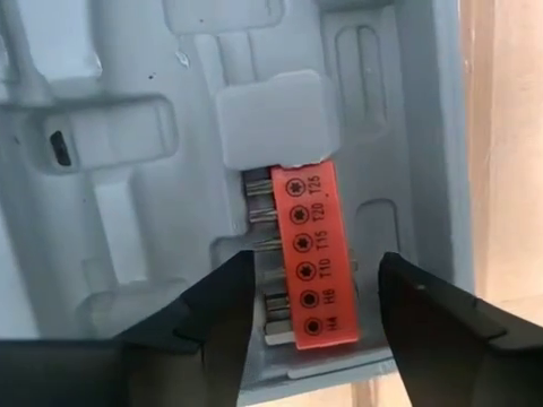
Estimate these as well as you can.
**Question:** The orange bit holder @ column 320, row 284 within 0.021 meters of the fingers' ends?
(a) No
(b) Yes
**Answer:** (b) Yes

